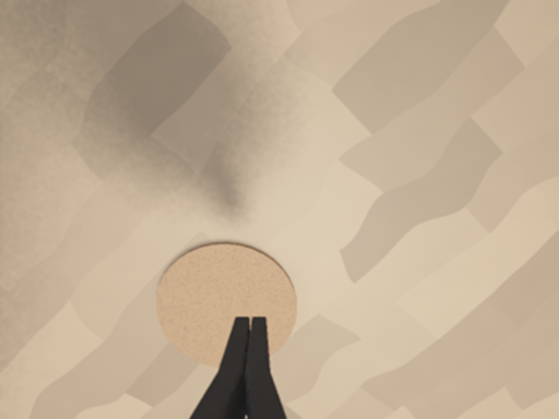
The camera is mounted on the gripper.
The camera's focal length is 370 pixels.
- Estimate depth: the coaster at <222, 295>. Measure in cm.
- 23.2 centimetres
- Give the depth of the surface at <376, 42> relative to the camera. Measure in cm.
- 19.4 centimetres
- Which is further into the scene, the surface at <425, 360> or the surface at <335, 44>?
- the surface at <425, 360>
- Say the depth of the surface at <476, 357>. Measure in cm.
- 25.2 centimetres
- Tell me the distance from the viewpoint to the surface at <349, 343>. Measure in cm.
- 24.7 centimetres
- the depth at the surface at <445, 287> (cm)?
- 23.6 centimetres
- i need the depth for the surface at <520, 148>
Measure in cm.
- 21.1 centimetres
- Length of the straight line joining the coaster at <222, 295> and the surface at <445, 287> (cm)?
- 14.4 centimetres
